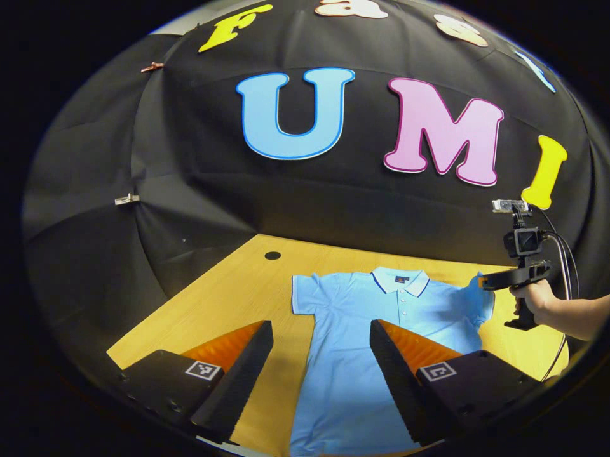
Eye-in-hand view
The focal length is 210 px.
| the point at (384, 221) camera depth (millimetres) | 571 |
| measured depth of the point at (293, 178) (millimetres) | 570 |
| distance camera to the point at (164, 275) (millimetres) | 646 |
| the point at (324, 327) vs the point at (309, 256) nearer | point at (324, 327) |
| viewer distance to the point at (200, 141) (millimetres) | 580 |
